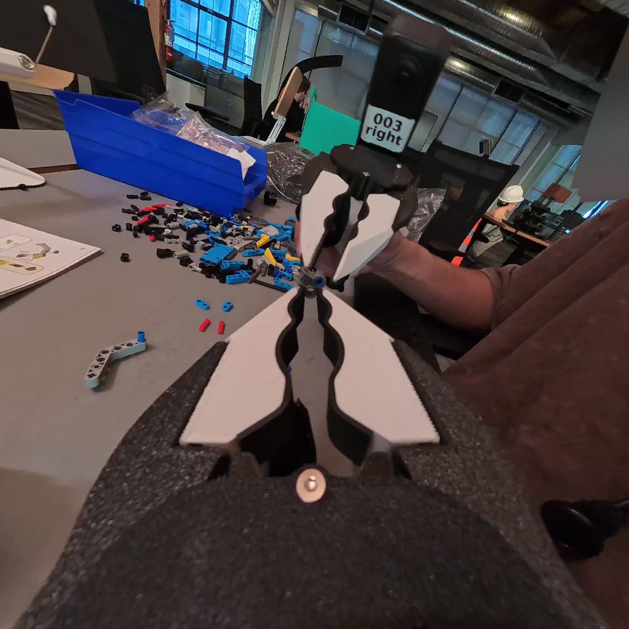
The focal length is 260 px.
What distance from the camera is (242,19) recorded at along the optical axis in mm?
4914

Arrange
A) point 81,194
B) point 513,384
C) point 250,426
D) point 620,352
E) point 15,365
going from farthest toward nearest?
point 81,194, point 513,384, point 620,352, point 15,365, point 250,426

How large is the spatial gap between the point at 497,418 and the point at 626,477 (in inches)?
3.68

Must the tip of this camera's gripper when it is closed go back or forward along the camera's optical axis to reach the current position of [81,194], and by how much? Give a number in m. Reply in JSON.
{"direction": "forward", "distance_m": 0.227}

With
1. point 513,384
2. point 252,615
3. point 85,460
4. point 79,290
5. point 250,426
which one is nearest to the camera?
point 252,615

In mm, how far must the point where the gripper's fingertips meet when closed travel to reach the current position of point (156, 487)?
115

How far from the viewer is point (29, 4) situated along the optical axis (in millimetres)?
293

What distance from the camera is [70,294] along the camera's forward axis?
0.771 feet

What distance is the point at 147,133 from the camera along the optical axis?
407 millimetres

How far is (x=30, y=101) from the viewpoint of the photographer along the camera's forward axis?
9.292 ft

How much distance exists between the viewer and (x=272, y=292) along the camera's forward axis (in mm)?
343

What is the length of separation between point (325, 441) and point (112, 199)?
460 millimetres

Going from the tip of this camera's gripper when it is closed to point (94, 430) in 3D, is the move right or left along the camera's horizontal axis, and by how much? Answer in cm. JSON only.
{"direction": "left", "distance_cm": 13.4}

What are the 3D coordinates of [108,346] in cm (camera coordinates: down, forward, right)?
(2.5, 20.8, -16.2)

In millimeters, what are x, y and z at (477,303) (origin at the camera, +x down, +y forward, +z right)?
(-15, 368, 227)

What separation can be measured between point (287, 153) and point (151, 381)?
689 mm

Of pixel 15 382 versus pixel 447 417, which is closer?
pixel 447 417

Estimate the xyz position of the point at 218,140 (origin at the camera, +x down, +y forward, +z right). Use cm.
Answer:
(-33.6, 50.8, -18.5)

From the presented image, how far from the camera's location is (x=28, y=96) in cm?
299.5

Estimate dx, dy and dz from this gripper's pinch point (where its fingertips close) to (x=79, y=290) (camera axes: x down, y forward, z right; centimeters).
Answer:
(-0.8, 9.0, -21.6)

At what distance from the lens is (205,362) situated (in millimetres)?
86

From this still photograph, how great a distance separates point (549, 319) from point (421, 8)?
6.062 m

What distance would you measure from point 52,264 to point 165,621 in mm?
327

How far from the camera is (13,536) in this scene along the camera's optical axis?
0.119m

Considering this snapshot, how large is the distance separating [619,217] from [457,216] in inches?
42.38

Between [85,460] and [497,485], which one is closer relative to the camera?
[497,485]

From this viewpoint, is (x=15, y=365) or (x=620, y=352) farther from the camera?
(x=620, y=352)
